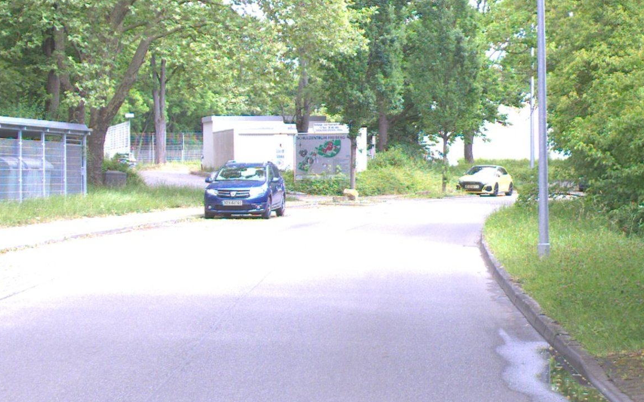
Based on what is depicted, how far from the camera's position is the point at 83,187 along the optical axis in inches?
2210

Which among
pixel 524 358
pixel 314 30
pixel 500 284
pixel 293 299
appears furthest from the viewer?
pixel 314 30

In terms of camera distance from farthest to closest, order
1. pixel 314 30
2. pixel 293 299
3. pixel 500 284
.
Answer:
pixel 314 30
pixel 500 284
pixel 293 299

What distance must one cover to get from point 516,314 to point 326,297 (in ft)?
9.22

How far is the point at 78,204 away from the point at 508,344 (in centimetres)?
3202

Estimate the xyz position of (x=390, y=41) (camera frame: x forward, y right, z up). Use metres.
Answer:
(68.07, 2.44, 5.65)

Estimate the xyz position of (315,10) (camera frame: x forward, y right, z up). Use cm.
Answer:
(5996, -20, 596)

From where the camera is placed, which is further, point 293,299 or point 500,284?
point 500,284

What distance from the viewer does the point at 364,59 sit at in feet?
223

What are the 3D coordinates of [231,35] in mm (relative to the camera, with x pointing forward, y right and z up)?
(59115, -2804, 5067)

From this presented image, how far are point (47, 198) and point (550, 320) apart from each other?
1254 inches

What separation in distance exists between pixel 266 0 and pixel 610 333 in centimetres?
4952

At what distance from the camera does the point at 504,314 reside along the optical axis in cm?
1996

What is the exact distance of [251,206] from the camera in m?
50.0

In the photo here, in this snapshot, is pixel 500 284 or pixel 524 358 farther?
pixel 500 284

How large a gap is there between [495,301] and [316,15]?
3851 centimetres

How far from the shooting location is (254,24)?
5938 cm

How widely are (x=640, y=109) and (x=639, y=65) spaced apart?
1409 mm

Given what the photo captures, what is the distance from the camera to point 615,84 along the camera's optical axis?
1318 inches

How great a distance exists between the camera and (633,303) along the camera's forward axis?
1866 cm

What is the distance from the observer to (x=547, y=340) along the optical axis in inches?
678

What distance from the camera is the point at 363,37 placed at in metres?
63.4

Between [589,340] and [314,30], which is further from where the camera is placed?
[314,30]
